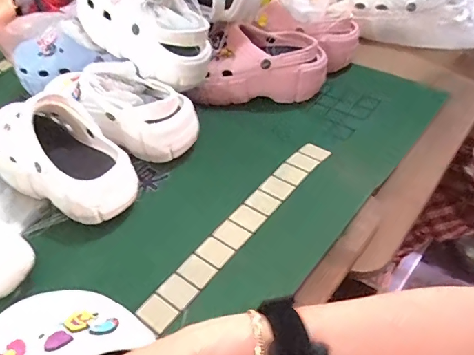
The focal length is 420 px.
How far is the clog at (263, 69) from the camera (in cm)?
68.8
